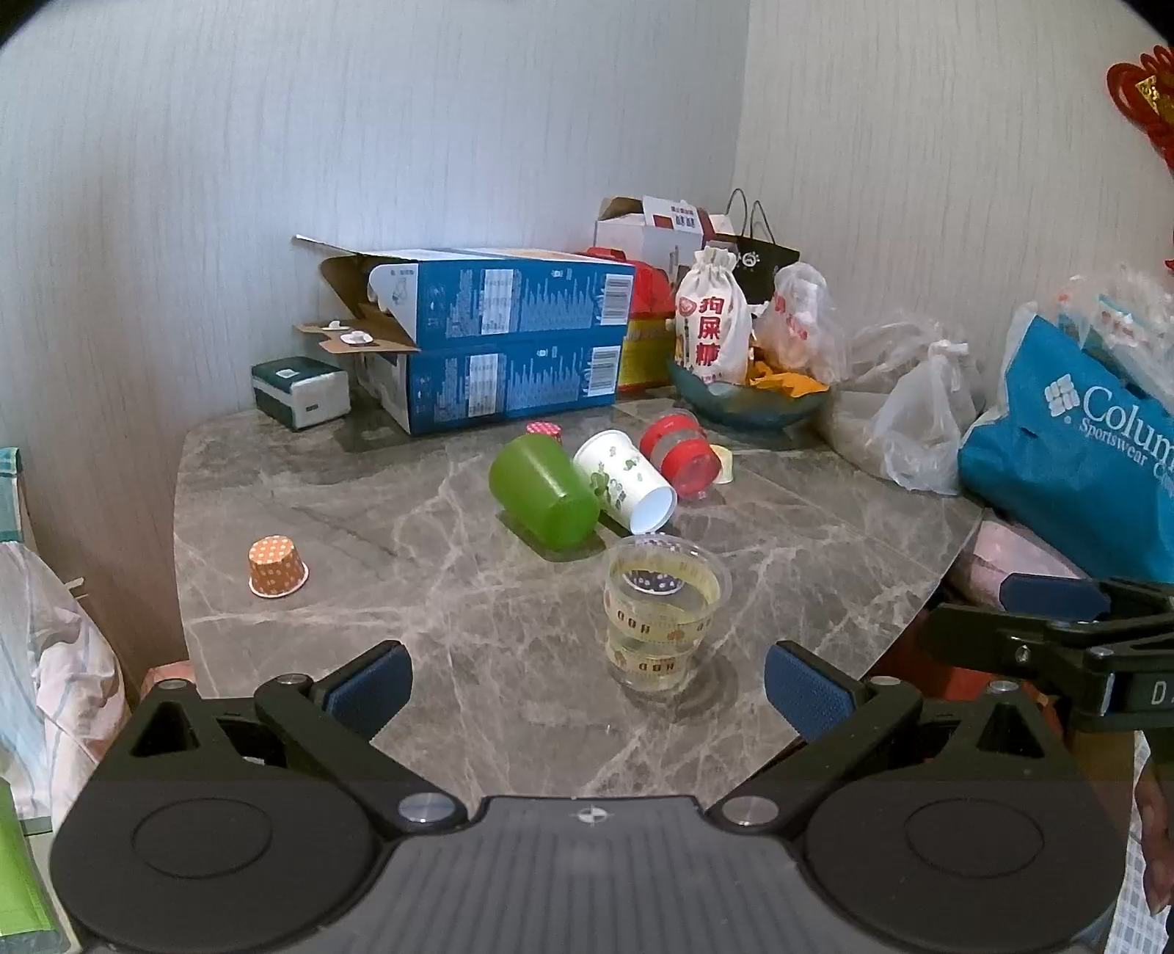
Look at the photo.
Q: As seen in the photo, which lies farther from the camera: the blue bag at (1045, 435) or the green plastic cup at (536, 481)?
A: The blue bag
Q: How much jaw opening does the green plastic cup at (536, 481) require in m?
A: 0.064 m
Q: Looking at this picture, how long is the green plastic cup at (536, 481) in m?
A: 0.102 m
